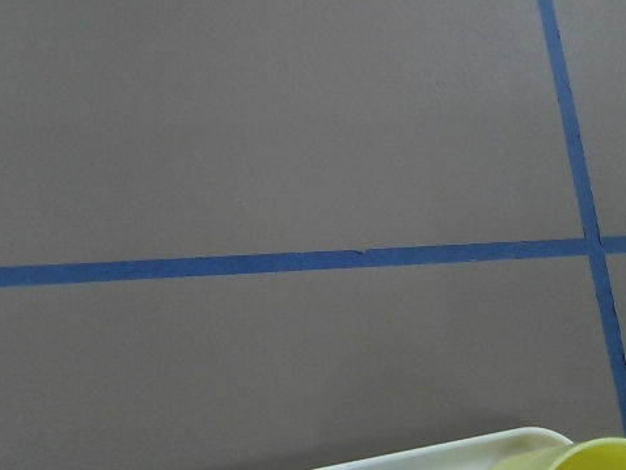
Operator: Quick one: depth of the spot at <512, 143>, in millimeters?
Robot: 346 millimeters
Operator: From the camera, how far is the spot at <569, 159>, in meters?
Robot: 0.347 meters
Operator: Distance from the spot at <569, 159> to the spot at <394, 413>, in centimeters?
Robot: 17.8 centimeters
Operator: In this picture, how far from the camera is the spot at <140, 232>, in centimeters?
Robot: 31.4 centimeters
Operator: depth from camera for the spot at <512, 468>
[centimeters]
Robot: 26.6 centimeters
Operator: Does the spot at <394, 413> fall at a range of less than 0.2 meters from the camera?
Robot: no
